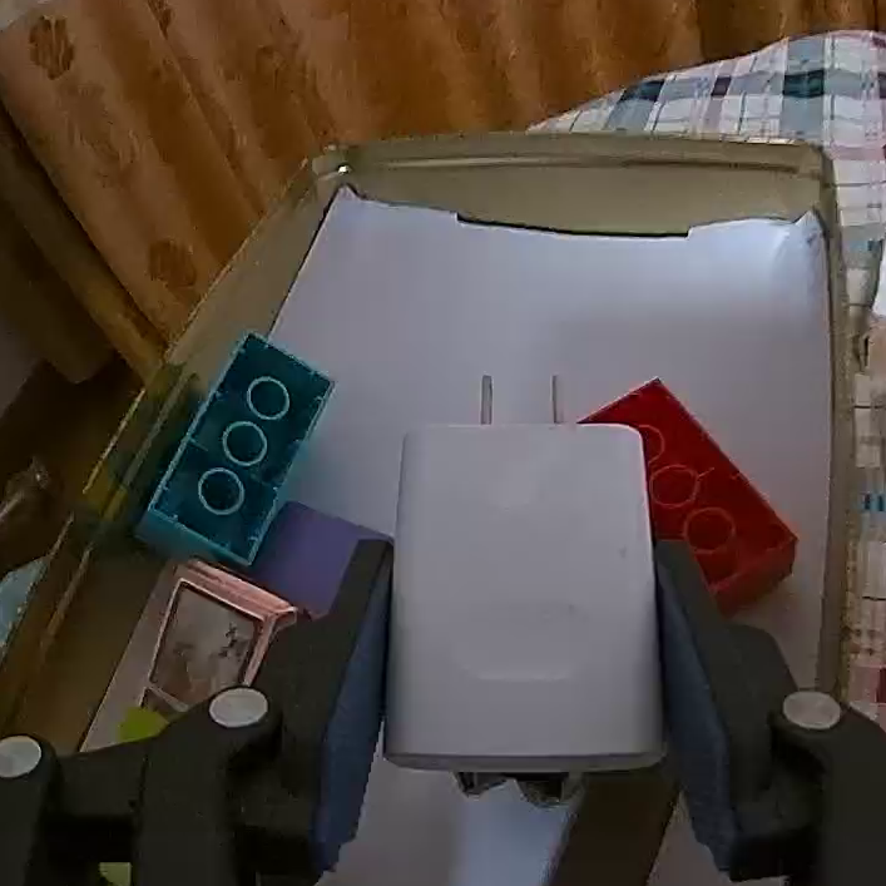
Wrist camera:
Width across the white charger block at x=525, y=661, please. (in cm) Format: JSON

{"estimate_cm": 3.8}

